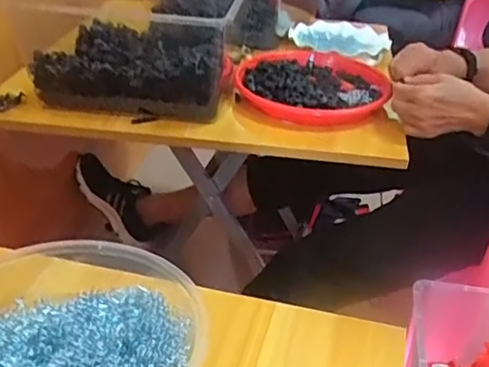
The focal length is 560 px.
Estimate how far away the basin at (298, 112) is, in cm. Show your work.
Opposite edges: (234, 79), (389, 98)
True size ≈ 24.5 cm
Size in pixels = √((389 − 234)² + (98 − 79)²) = 156 px
Depth = focal length × true size ÷ size in pixels = 560 × 24.5 ÷ 156 = 87.9 cm
